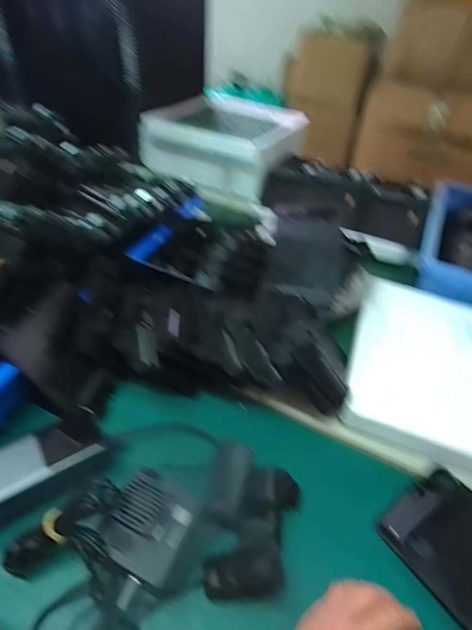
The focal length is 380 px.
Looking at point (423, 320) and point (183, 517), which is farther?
point (423, 320)

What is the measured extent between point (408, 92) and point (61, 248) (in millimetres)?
1880

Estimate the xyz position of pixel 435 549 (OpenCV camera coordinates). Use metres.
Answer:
(0.190, 0.223, 0.360)

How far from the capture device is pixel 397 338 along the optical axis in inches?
22.15

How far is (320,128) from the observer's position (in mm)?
2182

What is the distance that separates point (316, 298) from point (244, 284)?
108mm

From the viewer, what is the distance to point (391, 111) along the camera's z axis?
5.915 feet

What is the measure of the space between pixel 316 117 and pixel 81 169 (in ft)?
6.236

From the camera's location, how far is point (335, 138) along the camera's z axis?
2197 millimetres

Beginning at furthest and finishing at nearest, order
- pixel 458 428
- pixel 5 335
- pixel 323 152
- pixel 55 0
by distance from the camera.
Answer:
pixel 323 152
pixel 55 0
pixel 458 428
pixel 5 335

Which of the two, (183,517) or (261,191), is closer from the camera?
(183,517)

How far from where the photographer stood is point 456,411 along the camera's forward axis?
1.619 ft

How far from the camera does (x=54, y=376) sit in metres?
0.413

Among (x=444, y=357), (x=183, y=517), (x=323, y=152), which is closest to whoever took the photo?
(x=183, y=517)

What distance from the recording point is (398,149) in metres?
1.821

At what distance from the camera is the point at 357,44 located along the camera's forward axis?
1.921 m

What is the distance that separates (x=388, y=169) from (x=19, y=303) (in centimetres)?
190.0

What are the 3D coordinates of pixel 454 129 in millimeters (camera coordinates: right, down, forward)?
(966, -818, 1667)

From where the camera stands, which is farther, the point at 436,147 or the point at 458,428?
the point at 436,147

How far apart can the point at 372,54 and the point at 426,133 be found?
0.596m

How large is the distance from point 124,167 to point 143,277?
1.115 feet

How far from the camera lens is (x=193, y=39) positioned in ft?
3.298

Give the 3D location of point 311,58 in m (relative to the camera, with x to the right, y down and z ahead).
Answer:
(0.388, -1.309, 1.930)
